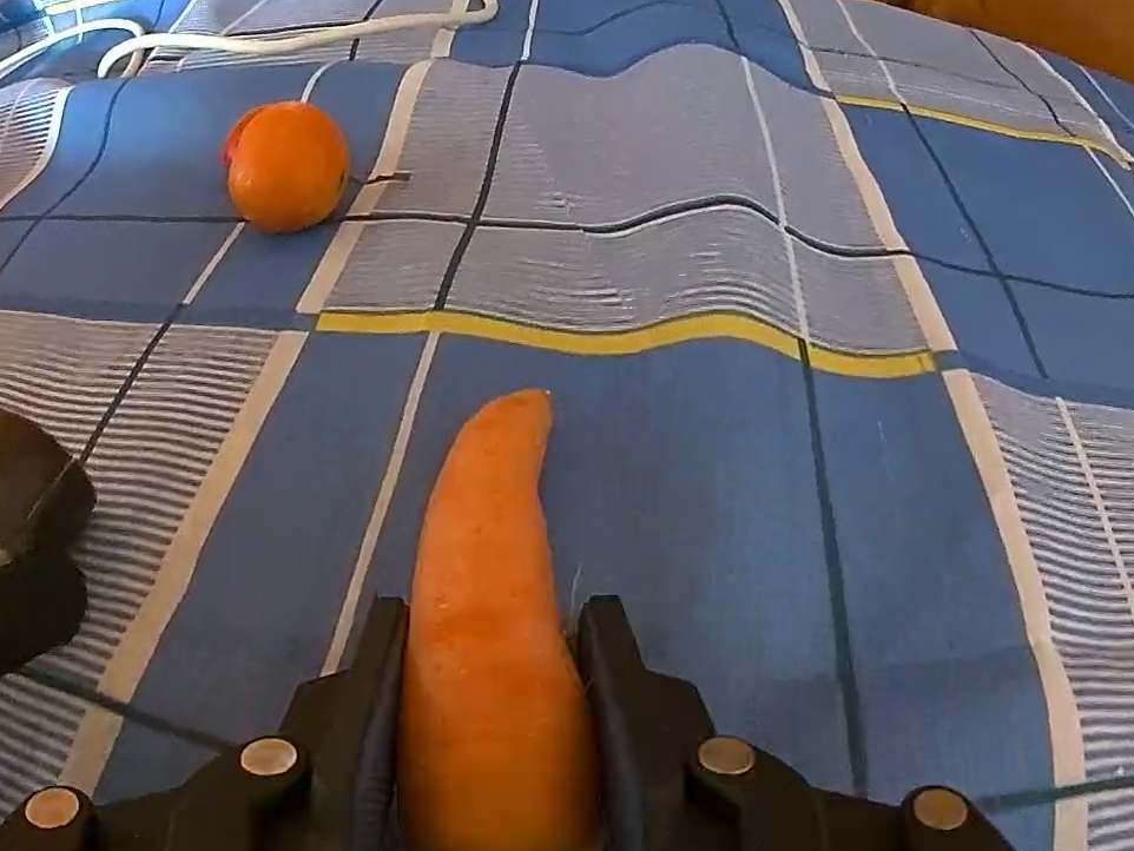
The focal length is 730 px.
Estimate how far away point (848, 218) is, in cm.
19.6
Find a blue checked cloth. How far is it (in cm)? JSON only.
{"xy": [983, 435], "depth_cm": 14.0}
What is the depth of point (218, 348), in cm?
17.7
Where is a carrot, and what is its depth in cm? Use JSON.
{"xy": [499, 780], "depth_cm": 8.2}
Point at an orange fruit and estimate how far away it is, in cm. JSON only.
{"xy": [283, 153], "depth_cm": 18.9}
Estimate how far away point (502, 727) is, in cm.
8.6
